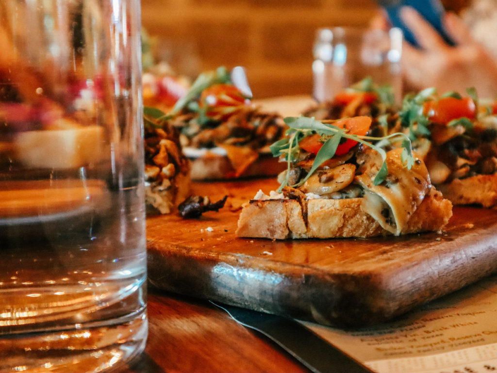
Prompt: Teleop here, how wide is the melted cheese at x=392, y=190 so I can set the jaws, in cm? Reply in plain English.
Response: The span of the melted cheese at x=392, y=190 from edge to edge is 2.9 cm.

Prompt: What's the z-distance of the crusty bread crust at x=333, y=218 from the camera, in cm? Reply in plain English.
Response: From where the picture was taken, the crusty bread crust at x=333, y=218 is about 34.3 cm away.

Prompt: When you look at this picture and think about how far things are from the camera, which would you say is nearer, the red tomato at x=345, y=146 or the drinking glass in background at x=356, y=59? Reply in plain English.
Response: Between the red tomato at x=345, y=146 and the drinking glass in background at x=356, y=59, the lens is nearest to the red tomato.

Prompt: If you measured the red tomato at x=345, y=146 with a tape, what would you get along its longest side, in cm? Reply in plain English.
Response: The longest visible dimension of the red tomato at x=345, y=146 is 3.4 cm.

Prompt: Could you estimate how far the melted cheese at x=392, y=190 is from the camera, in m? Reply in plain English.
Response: The camera is separated from the melted cheese at x=392, y=190 by 0.340 m.

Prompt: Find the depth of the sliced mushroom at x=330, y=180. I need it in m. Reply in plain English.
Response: In camera coordinates, the sliced mushroom at x=330, y=180 has a depth of 0.353 m.

